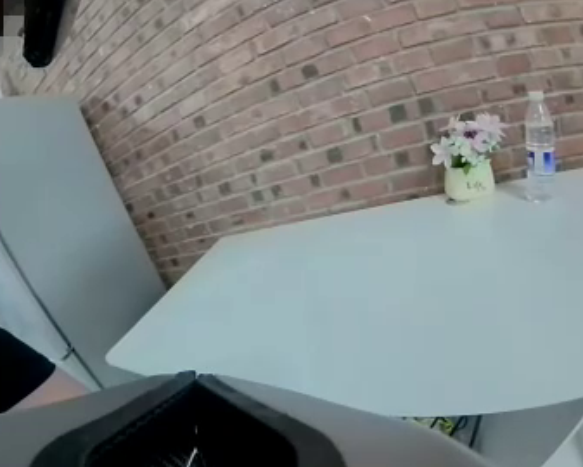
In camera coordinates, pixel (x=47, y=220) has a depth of 53 cm.
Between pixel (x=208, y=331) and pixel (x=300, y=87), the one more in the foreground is pixel (x=208, y=331).
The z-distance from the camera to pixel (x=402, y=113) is 65 cm.
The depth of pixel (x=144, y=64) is 67 cm.
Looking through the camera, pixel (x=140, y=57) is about 65 cm away.
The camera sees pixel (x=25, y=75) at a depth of 69 cm.
